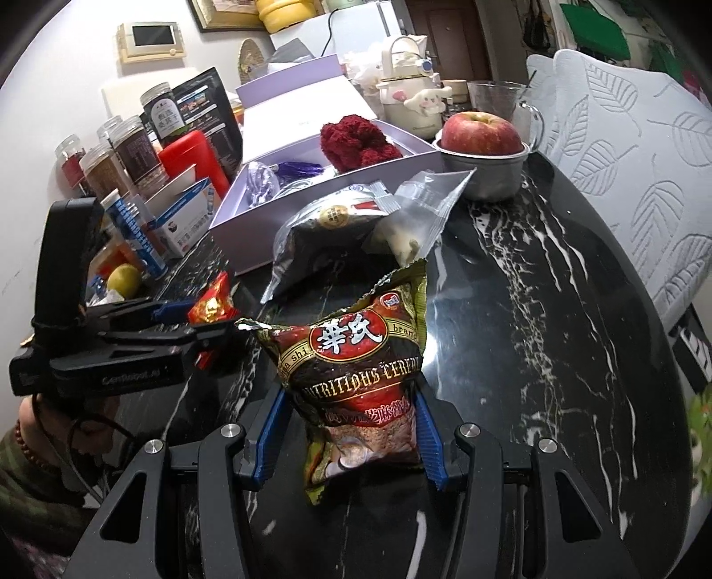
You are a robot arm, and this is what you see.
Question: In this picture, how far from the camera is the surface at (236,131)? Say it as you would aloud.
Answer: Forty-four centimetres.

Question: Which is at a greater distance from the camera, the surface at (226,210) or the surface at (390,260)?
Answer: The surface at (226,210).

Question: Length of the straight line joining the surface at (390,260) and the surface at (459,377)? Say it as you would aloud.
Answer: Eleven centimetres.

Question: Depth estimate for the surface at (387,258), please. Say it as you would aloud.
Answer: Twenty-one centimetres.

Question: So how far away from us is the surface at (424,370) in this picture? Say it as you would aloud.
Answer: Fourteen centimetres.

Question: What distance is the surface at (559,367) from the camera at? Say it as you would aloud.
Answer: Twelve centimetres.

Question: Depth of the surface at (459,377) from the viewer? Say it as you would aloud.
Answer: Thirteen centimetres.

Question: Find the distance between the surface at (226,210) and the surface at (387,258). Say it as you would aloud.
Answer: Eighteen centimetres.

